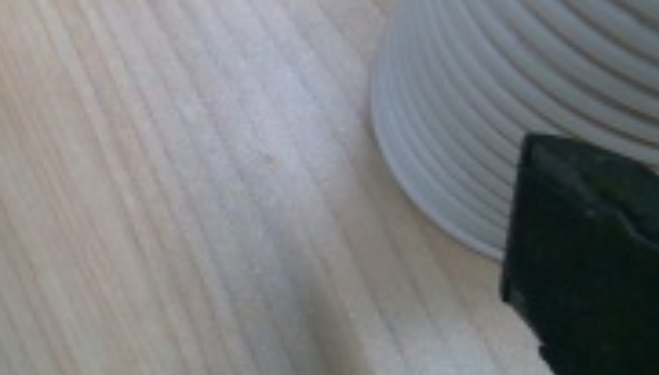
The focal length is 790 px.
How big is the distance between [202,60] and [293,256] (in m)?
0.049

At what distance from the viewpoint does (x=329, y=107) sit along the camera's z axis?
17.4 cm

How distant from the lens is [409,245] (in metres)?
0.165

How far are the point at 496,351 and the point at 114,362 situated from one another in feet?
0.238

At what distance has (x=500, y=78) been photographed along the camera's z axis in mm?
120

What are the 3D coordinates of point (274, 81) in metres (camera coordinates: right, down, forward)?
(-0.012, -0.023, 0.174)

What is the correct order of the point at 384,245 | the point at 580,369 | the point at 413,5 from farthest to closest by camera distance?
the point at 384,245
the point at 413,5
the point at 580,369

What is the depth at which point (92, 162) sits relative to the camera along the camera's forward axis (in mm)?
162

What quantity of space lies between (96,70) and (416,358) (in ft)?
0.294

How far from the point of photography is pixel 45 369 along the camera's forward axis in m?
0.146

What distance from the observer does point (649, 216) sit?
0.273ft

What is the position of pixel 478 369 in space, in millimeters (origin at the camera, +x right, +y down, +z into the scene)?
(27, 34, 158)

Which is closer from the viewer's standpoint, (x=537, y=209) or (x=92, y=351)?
(x=537, y=209)

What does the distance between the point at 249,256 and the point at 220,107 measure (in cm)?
3.4

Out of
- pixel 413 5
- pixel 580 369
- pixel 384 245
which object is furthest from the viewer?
pixel 384 245

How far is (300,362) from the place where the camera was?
0.154 m

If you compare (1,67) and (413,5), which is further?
(1,67)

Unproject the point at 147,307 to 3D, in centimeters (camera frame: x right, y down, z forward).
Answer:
(-3.6, 2.4, 15.3)

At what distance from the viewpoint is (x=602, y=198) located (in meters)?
0.088

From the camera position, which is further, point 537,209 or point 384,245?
point 384,245

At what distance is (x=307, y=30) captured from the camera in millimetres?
180

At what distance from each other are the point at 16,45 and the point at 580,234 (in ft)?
0.426

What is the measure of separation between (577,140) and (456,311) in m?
0.067
